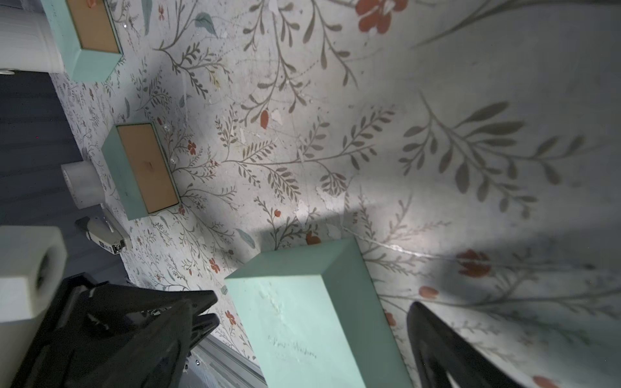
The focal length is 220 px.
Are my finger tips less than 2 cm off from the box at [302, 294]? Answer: Yep.
